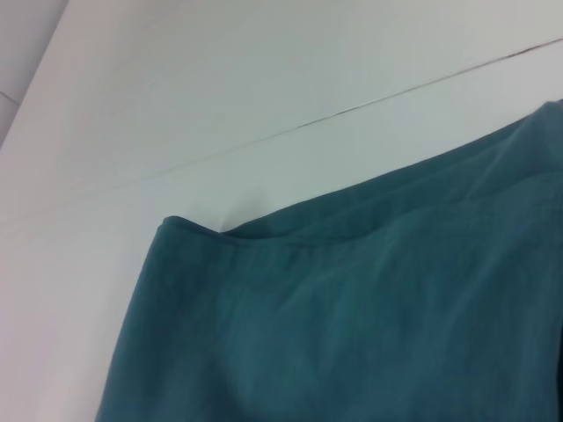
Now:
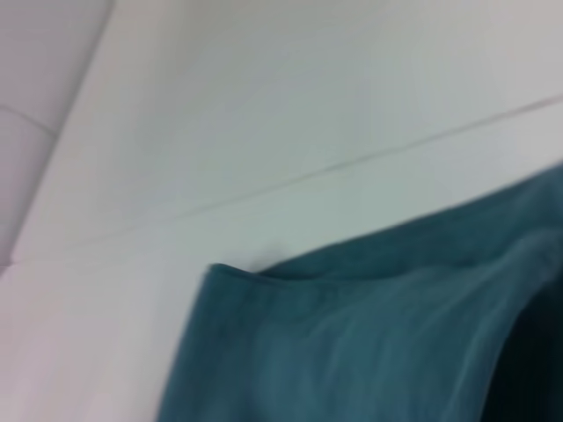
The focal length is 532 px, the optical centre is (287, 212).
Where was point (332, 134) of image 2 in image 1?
[304, 89]
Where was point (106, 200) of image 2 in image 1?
[66, 168]
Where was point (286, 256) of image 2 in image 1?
[253, 217]
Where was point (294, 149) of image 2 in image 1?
[264, 107]
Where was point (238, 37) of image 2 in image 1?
out of view
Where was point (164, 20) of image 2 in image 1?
out of view
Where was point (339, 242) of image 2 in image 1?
[310, 200]
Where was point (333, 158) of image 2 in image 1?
[305, 114]
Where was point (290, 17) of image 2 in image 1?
out of view
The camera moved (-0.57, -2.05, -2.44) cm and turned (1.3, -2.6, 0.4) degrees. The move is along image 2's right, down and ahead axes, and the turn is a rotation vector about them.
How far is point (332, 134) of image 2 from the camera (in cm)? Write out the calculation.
Same point in image 1: (304, 89)
Lens distortion: small
With the camera's turn undone = (304, 89) rotated by (-1.3, 2.6, -0.4) degrees = (327, 101)
Parallax in y = 101 - 134 = -33 px
Pixels from centre = 101 - 212 = -111 px
Depth = (focal length × move down - pixels from centre × move ahead) / parallax = (532 × (-2.05) - (-111) × (-2.44)) / (-33) = (-1090.6 - 270.84) / (-33) = -1361.44 / (-33) = 41.3 cm
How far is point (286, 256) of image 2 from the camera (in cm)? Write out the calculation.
Same point in image 1: (253, 217)
Lens distortion: small
With the camera's turn undone = (253, 217) rotated by (-1.3, 2.6, -0.4) degrees = (277, 229)
Parallax in y = 229 - 256 = -27 px
Pixels from centre = 229 - 212 = 17 px
Depth = (focal length × move down - pixels from centre × move ahead) / parallax = (532 × (-2.05) - 17 × (-2.44)) / (-27) = (-1090.6 - (-41.48)) / (-27) = -1049.12 / (-27) = 38.9 cm
